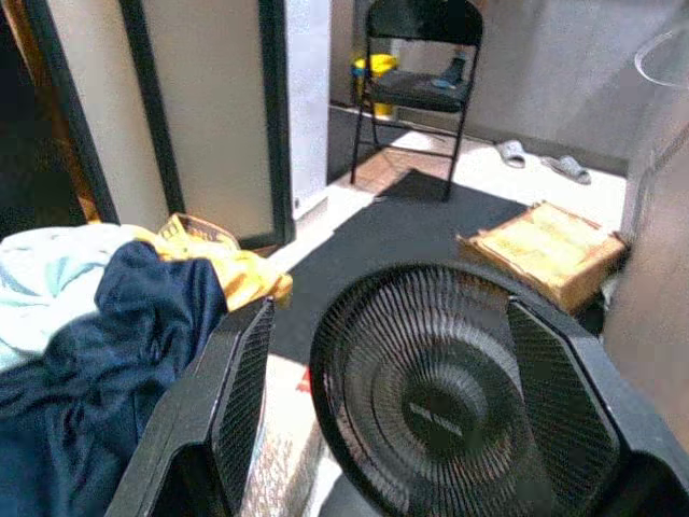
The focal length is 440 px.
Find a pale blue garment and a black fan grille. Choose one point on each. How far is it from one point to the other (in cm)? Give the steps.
Pale blue garment: pixel (51, 266), depth ≈ 39.2 cm
Black fan grille: pixel (235, 436), depth ≈ 7.9 cm
Gap in the image plane ≈ 24.8 cm
Depth gap = 39.2 - 7.9 = 31.3 cm
Straight-line distance = √(gap in the image plane² + depth gap²) = √(24.8² + 31.3²) = 39.9 cm
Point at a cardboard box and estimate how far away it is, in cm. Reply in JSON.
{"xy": [558, 252], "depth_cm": 109.4}
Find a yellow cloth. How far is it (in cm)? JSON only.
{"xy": [248, 277], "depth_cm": 45.2}
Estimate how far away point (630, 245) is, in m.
1.138
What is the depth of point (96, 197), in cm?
86.2
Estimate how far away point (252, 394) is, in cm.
9.2
